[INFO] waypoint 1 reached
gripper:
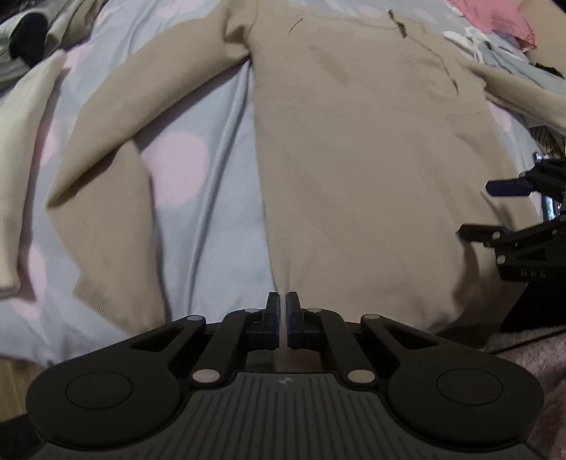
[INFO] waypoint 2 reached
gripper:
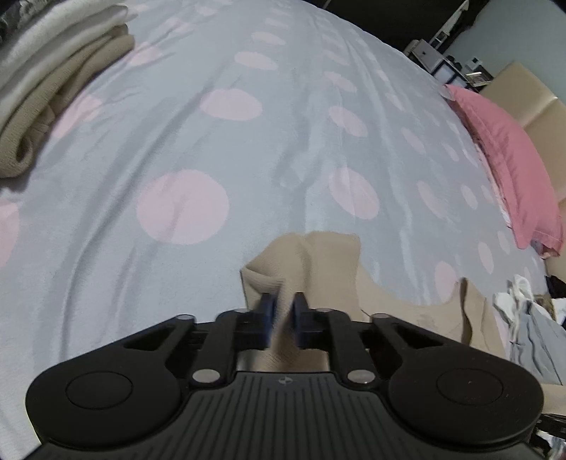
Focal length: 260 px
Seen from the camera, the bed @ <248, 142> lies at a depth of 260 mm.
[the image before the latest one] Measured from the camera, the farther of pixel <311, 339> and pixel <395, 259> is pixel <395, 259>.
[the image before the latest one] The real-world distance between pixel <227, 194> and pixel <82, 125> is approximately 157 mm.
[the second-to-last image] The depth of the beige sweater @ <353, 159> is 209 mm.
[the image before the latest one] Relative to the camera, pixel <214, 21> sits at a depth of 205 mm.
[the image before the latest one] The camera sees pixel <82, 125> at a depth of 170 mm.
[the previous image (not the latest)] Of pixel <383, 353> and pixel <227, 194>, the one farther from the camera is pixel <227, 194>.
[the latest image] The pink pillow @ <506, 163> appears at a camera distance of 646 mm.
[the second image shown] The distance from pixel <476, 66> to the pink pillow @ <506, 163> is 1411 mm.
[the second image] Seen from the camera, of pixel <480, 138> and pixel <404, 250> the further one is pixel <480, 138>.
